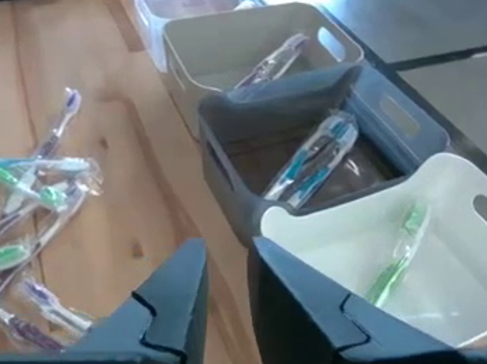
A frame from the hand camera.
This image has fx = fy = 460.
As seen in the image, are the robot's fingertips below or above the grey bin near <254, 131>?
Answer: The robot's fingertips appear below the grey bin near <254, 131> in the image.
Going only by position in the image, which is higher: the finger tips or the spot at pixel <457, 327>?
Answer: The finger tips are higher in the image.
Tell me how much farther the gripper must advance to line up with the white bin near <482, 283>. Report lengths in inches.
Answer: Something like 9.2in.
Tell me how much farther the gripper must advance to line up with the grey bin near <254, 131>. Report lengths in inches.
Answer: Something like 14.7in.
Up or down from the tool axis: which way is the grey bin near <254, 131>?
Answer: To aim directly at the grey bin near <254, 131>, the end effector must shift, in its own frame, down.
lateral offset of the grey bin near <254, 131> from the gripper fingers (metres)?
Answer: Roughly 0.053m to the right for the grey bin near <254, 131>.
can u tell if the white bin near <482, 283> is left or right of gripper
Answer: Going by the photo, right.
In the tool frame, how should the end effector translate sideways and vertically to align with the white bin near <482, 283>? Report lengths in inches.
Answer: In the end effector's frame, pointing the fingers straight at the white bin near <482, 283> calls for a shift of 9.2in to the right and 6.2in down.
